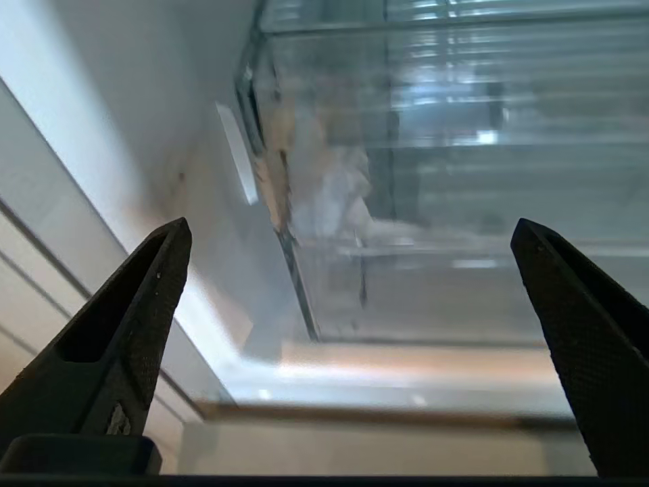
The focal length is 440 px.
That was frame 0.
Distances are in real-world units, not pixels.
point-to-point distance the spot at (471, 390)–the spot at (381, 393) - 47 millimetres
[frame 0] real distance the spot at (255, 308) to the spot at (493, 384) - 128 millimetres
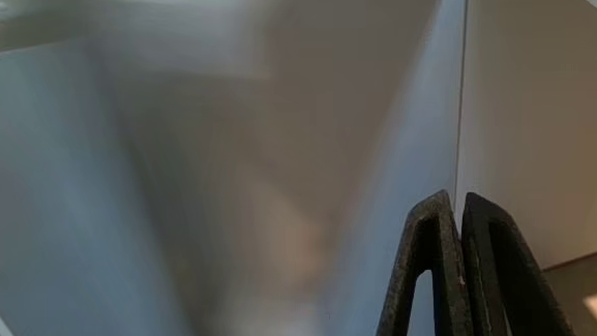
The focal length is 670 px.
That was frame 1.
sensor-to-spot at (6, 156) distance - 752 millimetres
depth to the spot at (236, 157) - 825 millimetres
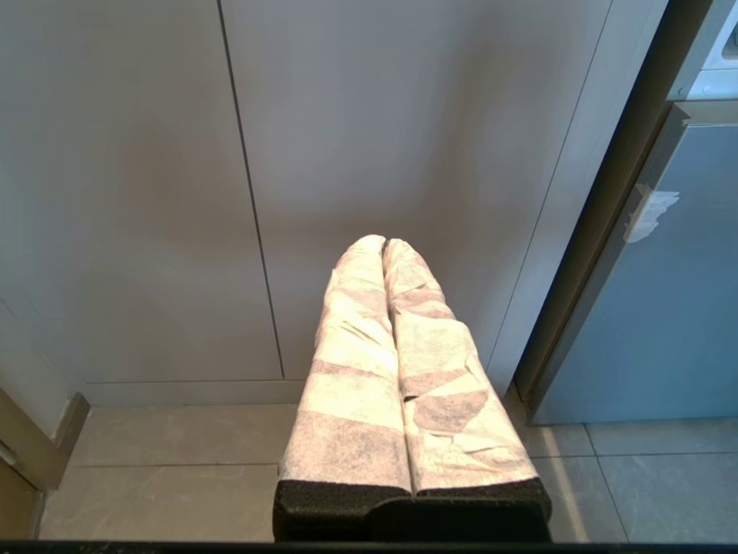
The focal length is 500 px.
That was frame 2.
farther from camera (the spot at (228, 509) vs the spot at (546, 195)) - The spot at (228, 509)
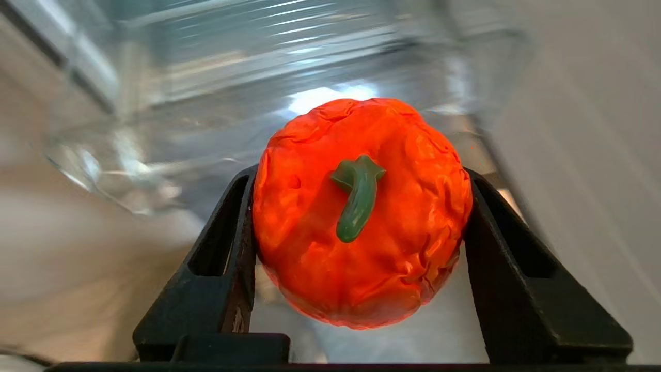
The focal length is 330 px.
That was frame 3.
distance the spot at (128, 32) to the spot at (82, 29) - 56 millimetres
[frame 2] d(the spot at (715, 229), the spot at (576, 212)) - 190 millimetres
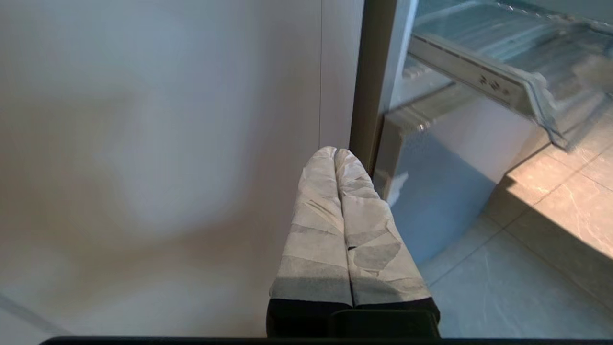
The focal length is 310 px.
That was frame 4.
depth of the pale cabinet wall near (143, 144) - 352 millimetres
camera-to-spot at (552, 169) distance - 1504 millimetres
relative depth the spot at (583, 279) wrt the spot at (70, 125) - 856 millimetres
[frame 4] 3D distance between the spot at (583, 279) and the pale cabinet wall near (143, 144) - 1512 millimetres
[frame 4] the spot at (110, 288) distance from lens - 472 millimetres
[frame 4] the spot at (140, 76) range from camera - 303 millimetres
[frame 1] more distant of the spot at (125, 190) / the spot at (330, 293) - The spot at (330, 293)
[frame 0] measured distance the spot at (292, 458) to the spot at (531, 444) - 130 millimetres
